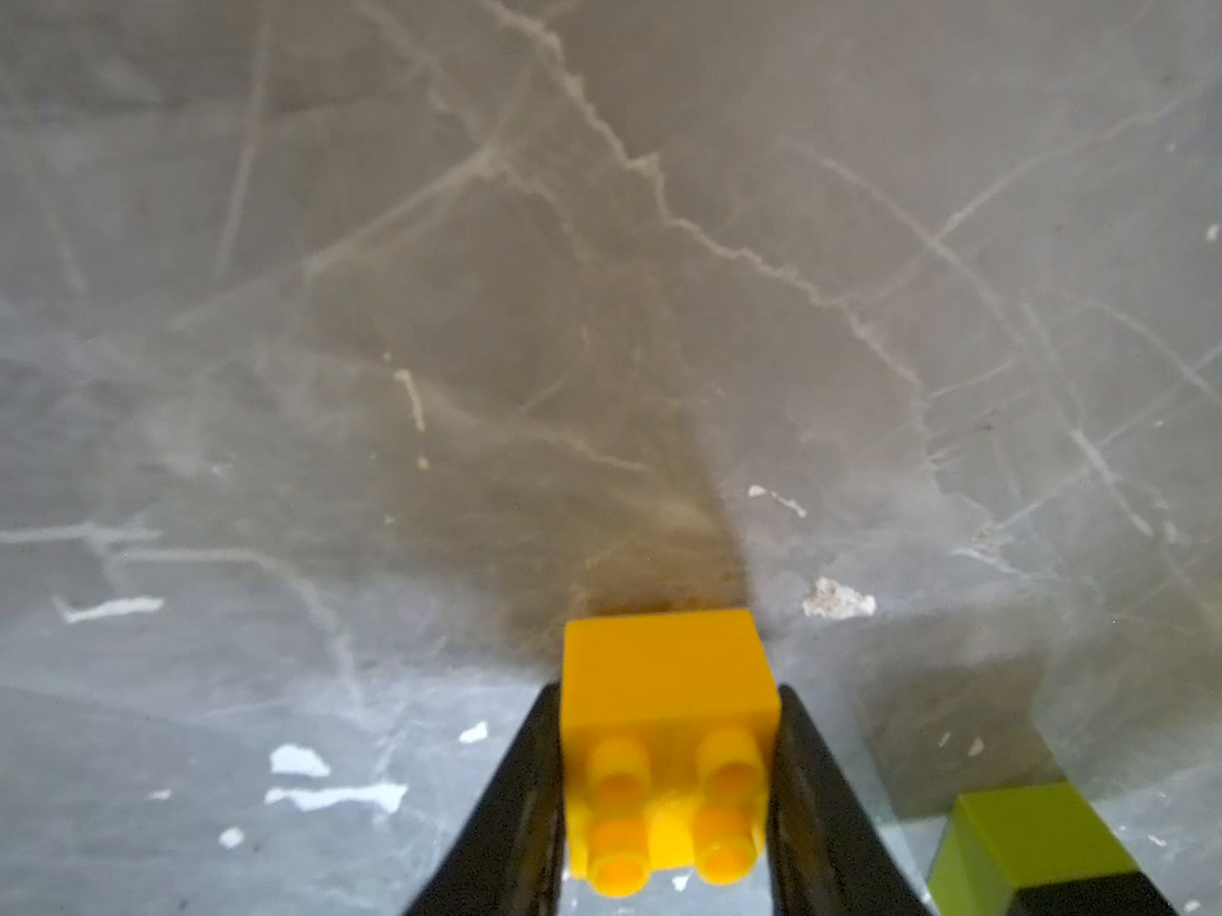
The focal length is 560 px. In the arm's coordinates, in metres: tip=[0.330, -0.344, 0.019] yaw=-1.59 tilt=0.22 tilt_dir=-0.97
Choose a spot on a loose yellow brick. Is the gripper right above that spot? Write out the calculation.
Loose yellow brick: at (666, 660)
Where the gripper would land: (657, 720)
Offset right in the image ≈ 0.002 m
Offset up in the image ≈ 0.013 m
Image right, in the arm's axes = (cos(yaw), sin(yaw)) = (cos(-1.59), sin(-1.59)) = (-0.019, -1.000)
Image up, in the arm's axes = (-sin(yaw), cos(yaw)) = (1.000, -0.019)
Move = offset right × image right + offset up × image up = 0.002 × (-0.019, -1.000) + 0.013 × (1.000, -0.019) = (0.013, -0.002) m
Target = tip + move = (0.330, -0.344) + (0.013, -0.002) = (0.343, -0.346) m
Distance to move = √(0.013² + (-0.002)²) = 0.013 m
Lined up (within 0.02 m)? 0.013 < 0.02, so yes
